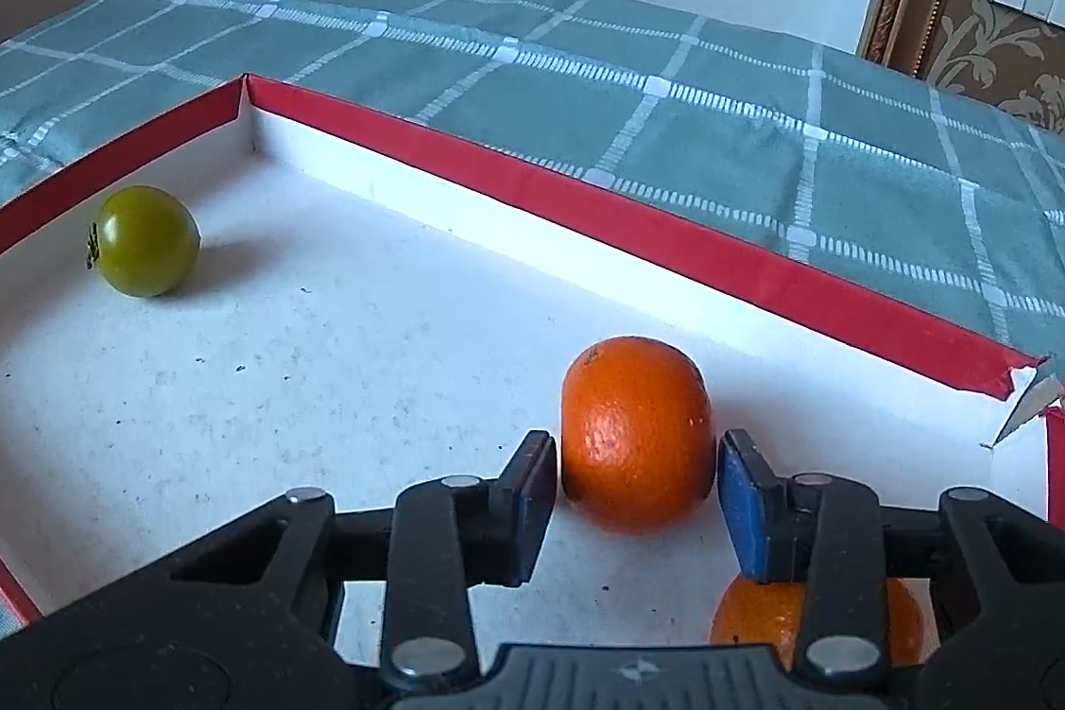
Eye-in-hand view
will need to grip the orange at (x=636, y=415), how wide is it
For the orange at (x=636, y=415), the width is 2.9 centimetres.

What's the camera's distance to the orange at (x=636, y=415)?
The estimated depth of the orange at (x=636, y=415) from the camera is 12.9 centimetres.

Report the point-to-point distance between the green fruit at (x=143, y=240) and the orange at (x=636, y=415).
A straight line from the green fruit at (x=143, y=240) to the orange at (x=636, y=415) would be 16.0 centimetres long.

